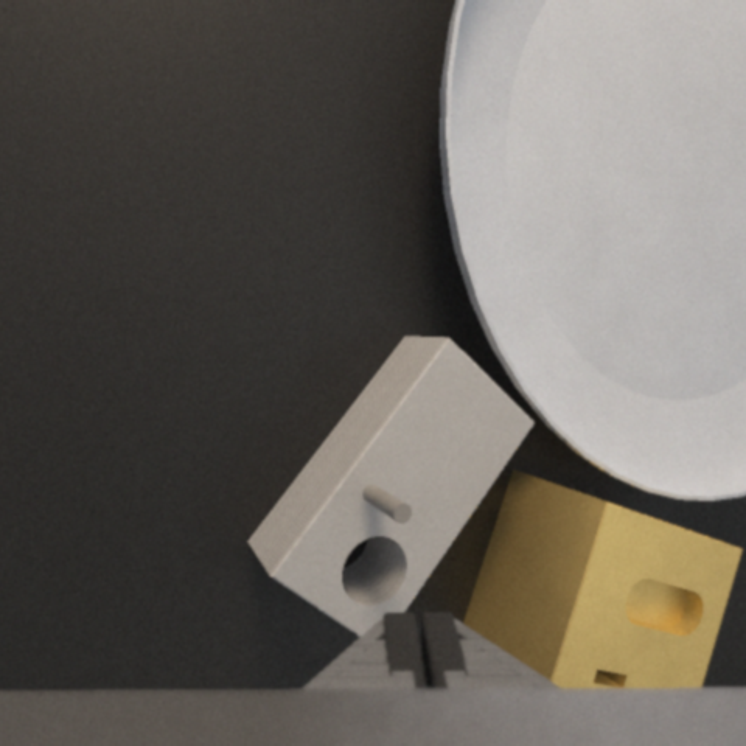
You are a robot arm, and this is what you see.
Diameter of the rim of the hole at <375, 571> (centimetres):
2.1 centimetres
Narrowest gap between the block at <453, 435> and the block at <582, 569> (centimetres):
2.6 centimetres
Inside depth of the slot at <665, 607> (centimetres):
0.7 centimetres
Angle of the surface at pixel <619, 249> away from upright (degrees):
90°
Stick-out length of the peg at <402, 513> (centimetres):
2.1 centimetres
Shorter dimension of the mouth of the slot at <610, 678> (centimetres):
0.4 centimetres
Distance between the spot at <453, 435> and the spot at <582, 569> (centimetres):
5.9 centimetres
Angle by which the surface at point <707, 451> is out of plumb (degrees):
67°
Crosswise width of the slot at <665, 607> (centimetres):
1.6 centimetres
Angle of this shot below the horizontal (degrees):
66°
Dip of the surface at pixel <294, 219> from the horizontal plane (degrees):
0°
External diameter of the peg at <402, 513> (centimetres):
0.5 centimetres
